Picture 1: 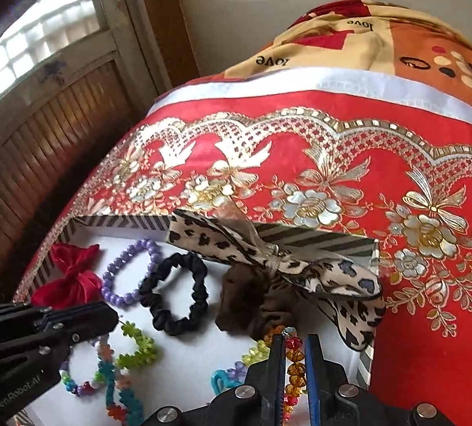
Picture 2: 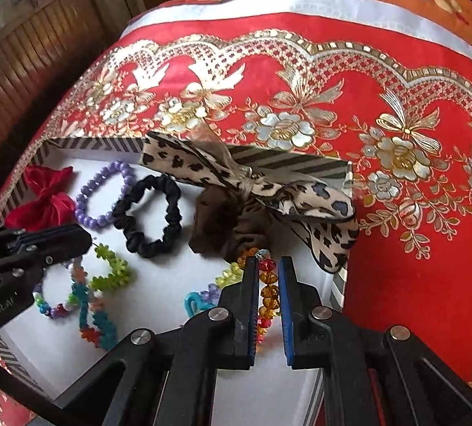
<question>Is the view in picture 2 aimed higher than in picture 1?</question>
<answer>no</answer>
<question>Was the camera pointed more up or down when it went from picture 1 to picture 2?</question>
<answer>down</answer>
